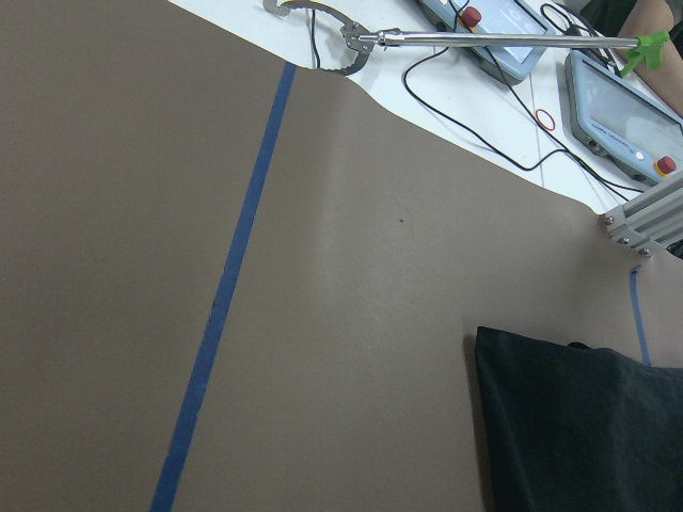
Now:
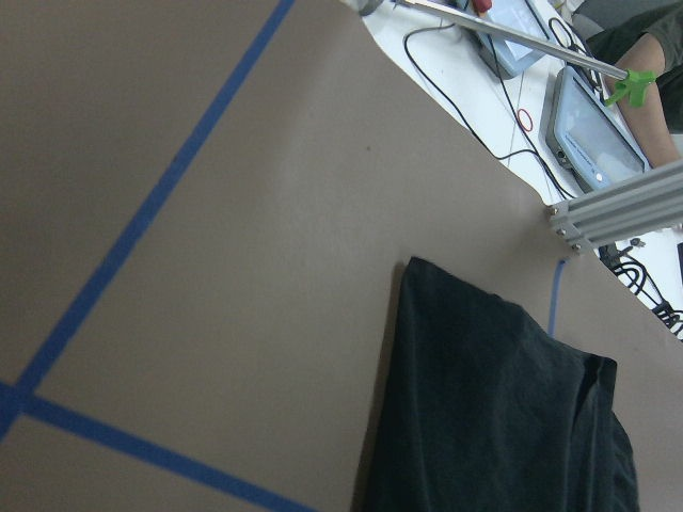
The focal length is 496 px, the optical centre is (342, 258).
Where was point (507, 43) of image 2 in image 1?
[506, 49]
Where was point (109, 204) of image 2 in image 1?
[156, 382]
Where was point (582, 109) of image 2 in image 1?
[599, 88]
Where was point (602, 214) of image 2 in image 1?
[666, 214]
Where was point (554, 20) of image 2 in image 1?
[545, 7]
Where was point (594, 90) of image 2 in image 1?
[608, 65]
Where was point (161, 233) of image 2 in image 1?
[216, 394]
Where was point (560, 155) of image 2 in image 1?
[592, 144]
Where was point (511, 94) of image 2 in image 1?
[524, 97]
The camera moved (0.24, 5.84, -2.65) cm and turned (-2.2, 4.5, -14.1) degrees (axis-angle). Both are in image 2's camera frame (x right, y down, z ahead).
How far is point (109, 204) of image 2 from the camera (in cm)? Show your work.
Same point in image 1: (156, 382)
Lens distortion: small
With the camera's turn undone = (156, 382) rotated by (2.2, -4.5, 14.1) degrees = (89, 311)
Shift in y = 311 - 204 = 107 px
Pixels from centre = 311 - 258 = 53 px
Depth = (focal length * move down - pixels from centre * move ahead) / shift = (496 * 5.84 - 53 * (-2.65)) / 107 = (2896.64 - (-140.45)) / 107 = 3037.09 / 107 = 28.4 cm
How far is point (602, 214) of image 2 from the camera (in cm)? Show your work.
Same point in image 1: (666, 214)
Lens distortion: small
With the camera's turn undone = (666, 214) rotated by (2.2, -4.5, 14.1) degrees = (617, 270)
Shift in y = 270 - 214 = 56 px
Pixels from centre = 270 - 258 = 12 px
Depth = (focal length * move down - pixels from centre * move ahead) / shift = (496 * 5.84 - 12 * (-2.65)) / 56 = (2896.64 - (-31.8)) / 56 = 2928.44 / 56 = 52.3 cm
